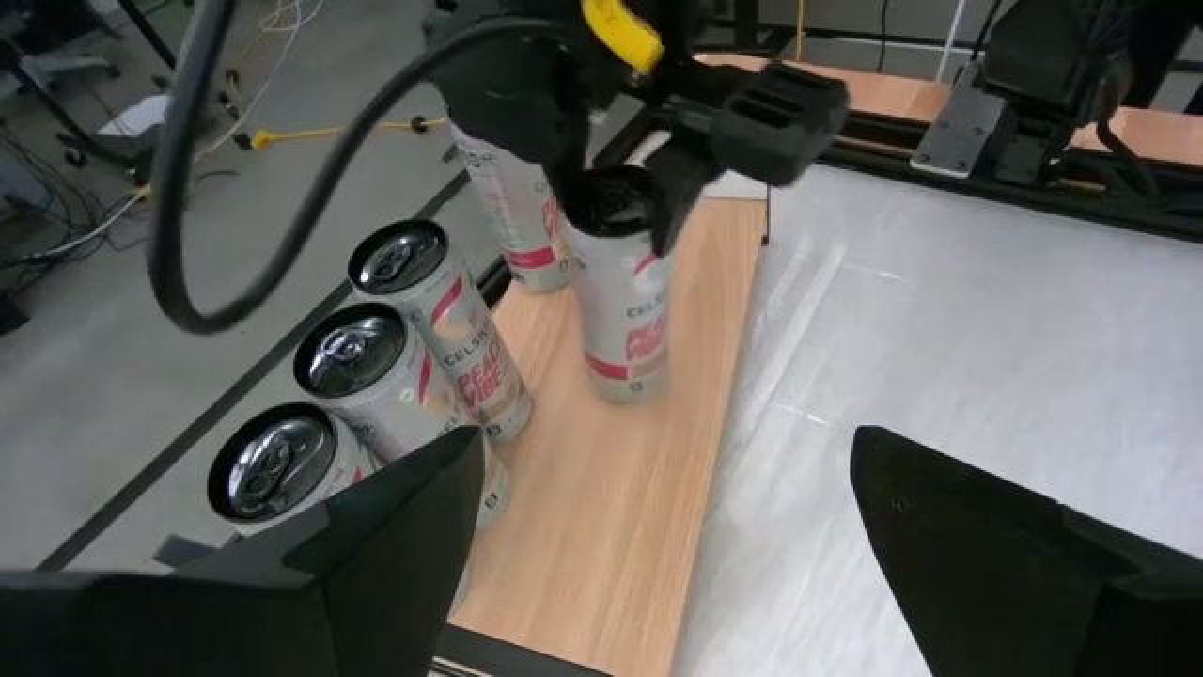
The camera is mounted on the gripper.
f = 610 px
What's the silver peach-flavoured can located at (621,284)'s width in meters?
0.051
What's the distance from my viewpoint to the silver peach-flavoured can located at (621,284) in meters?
0.320
